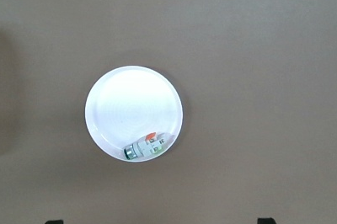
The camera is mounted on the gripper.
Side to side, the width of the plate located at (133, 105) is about 19 cm.
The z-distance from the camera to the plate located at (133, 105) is 62 cm.
